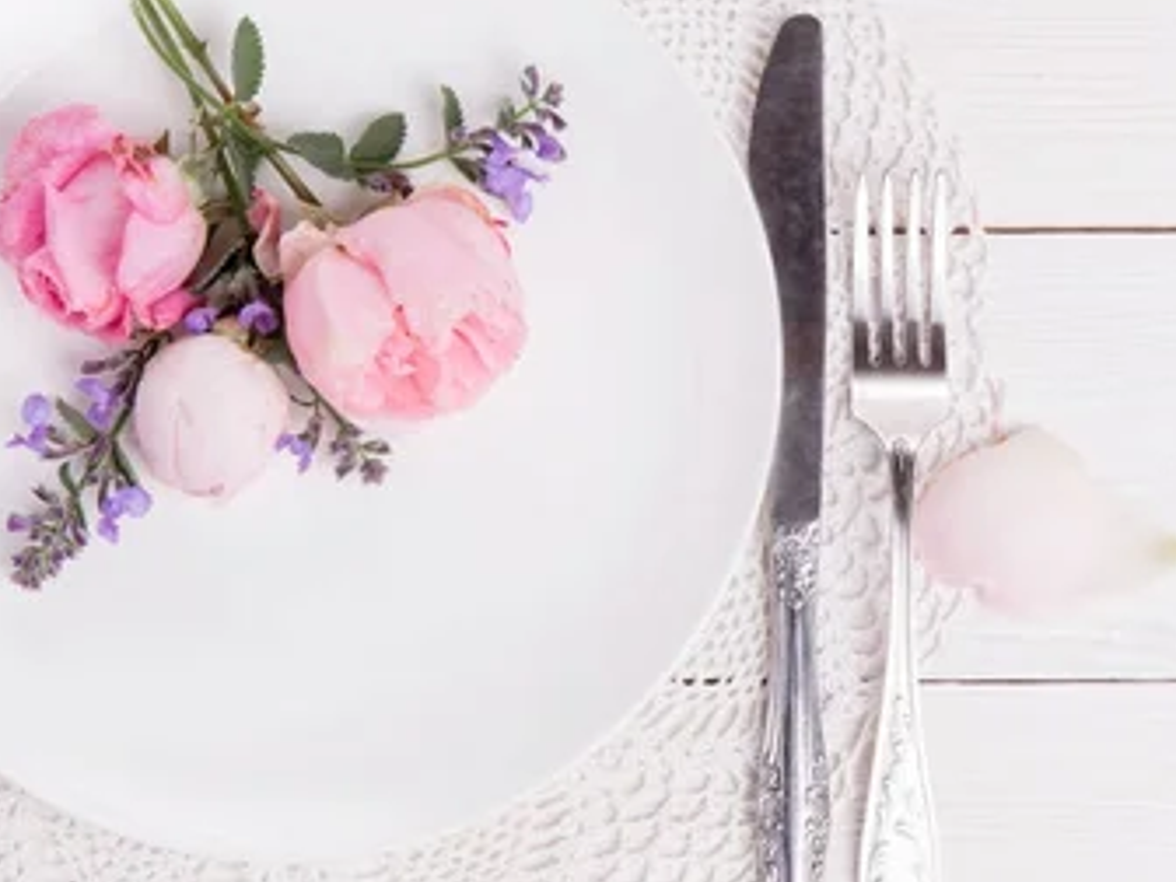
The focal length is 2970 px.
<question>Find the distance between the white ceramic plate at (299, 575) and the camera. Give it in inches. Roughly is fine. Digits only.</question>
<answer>28</answer>
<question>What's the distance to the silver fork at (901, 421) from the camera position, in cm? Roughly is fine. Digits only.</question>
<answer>72</answer>
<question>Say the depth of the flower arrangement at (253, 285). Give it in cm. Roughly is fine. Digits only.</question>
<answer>70</answer>
